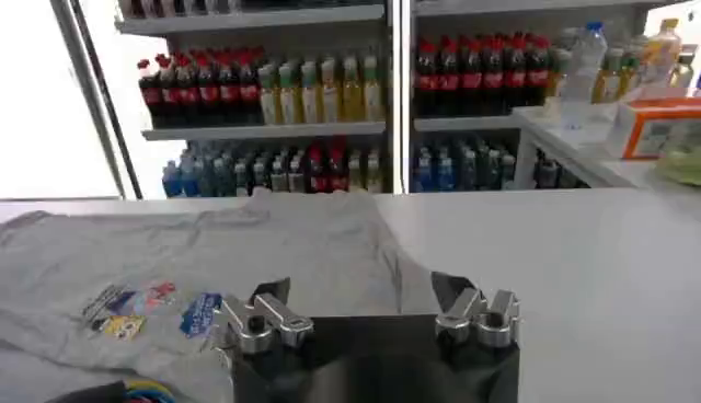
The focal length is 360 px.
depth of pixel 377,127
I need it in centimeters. 124.6 centimeters
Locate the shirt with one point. 241,257
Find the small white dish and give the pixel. The camera can't see the small white dish from here.
